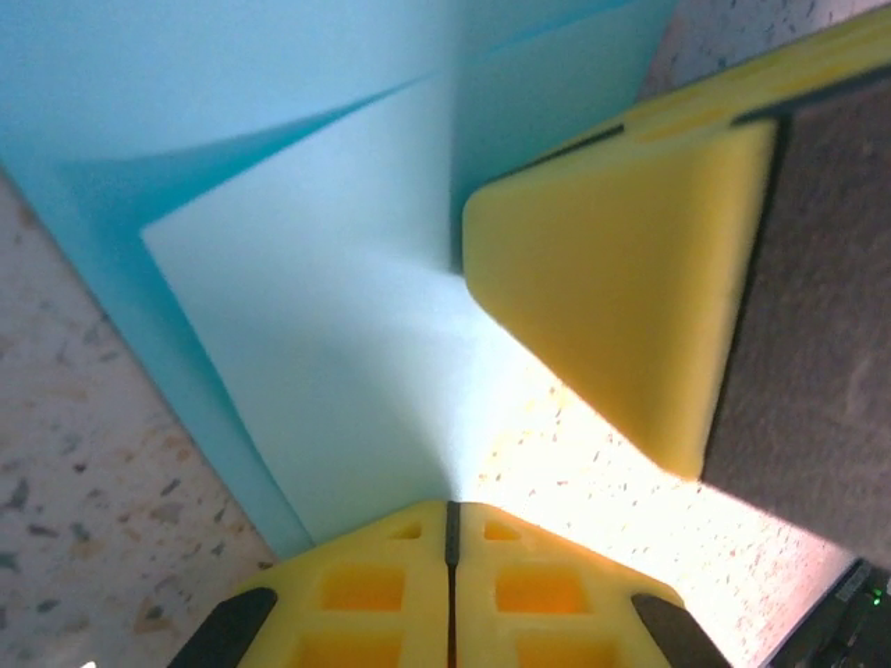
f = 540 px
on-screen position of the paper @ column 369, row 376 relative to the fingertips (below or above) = above
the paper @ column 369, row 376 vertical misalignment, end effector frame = up: 3.3 cm
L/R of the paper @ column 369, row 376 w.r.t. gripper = left
